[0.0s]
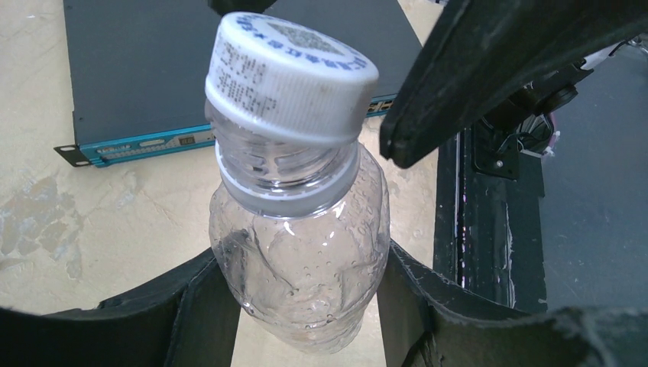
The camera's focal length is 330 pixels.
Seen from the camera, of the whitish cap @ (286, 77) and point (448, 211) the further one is point (448, 211).
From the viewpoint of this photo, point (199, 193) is 371 millimetres away.
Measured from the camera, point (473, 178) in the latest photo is 456 millimetres away.
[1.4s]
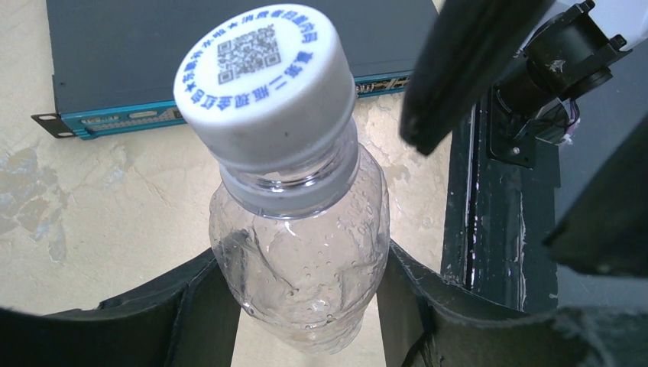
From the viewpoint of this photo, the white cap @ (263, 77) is 52 millimetres away.
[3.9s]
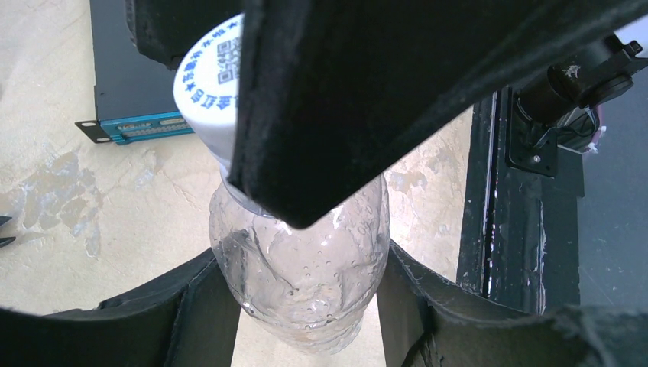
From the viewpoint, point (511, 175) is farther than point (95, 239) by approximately 110 millimetres.
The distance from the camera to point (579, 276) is 391 millimetres.
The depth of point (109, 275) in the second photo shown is 293 millimetres.
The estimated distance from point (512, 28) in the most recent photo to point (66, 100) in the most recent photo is 453 millimetres.
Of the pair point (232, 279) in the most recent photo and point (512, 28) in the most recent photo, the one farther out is point (232, 279) in the most recent photo.
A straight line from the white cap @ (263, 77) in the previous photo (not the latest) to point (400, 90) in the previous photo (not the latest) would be 412 millimetres long.
